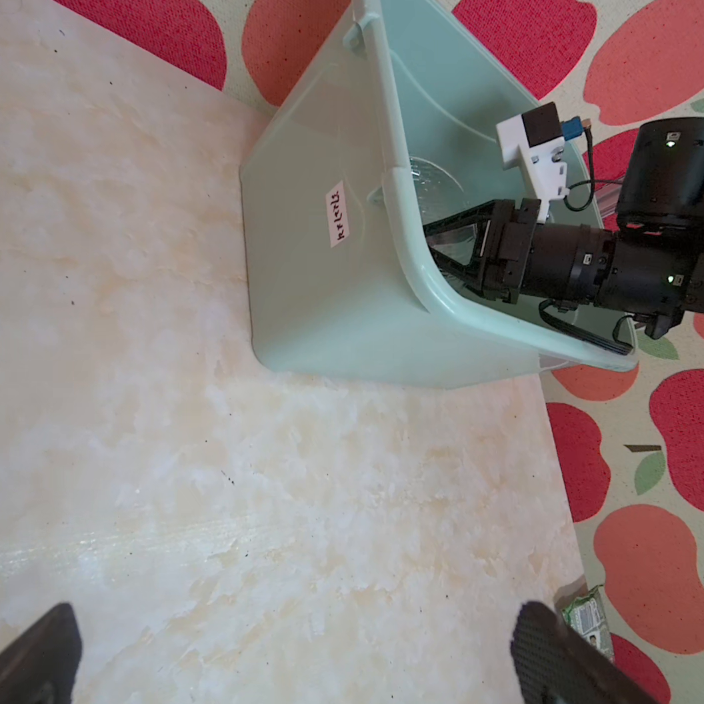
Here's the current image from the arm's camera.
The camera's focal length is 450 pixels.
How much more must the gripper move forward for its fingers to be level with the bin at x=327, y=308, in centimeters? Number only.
22.9
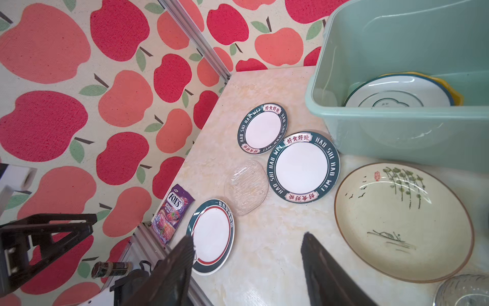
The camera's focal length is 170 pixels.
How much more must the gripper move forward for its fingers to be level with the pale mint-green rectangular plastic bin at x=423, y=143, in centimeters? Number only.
16.1
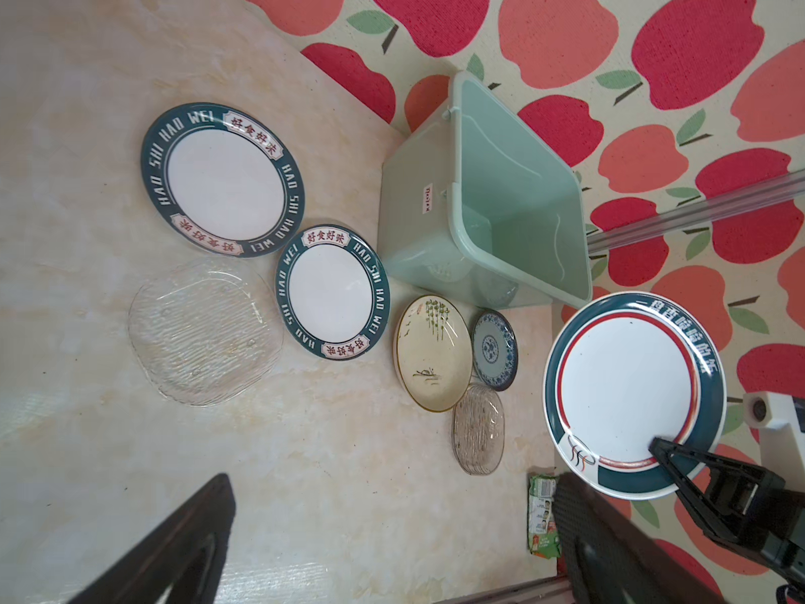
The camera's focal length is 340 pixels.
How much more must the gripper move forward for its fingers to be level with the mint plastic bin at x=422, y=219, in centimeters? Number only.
38.9
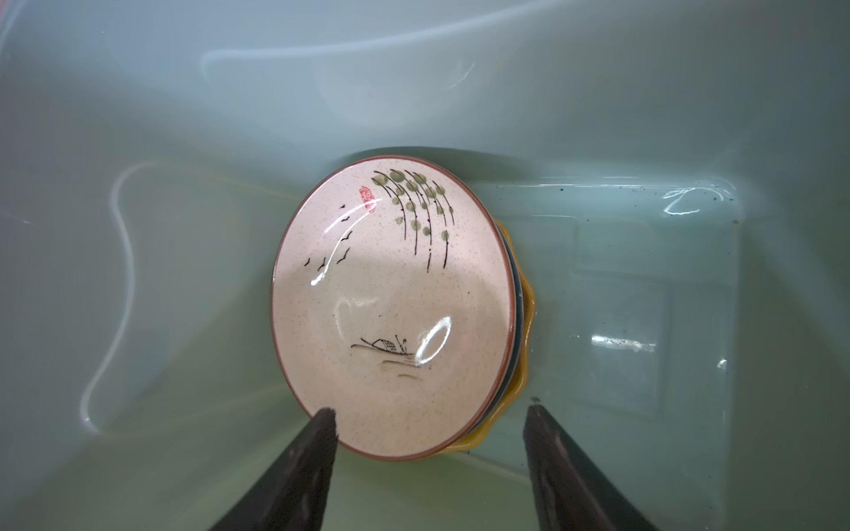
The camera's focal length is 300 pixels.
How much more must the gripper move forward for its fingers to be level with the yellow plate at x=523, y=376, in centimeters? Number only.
7.5
